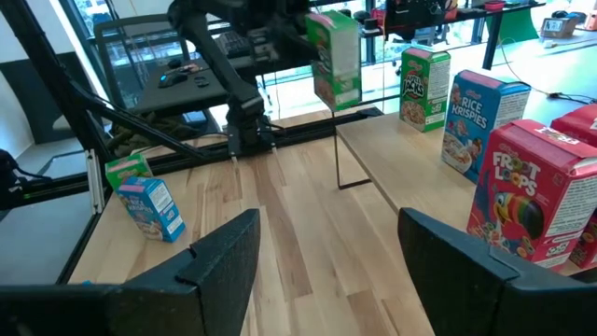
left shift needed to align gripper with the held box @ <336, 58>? No
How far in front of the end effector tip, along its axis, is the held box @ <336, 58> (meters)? Roughly 0.325 m ahead of the tips.
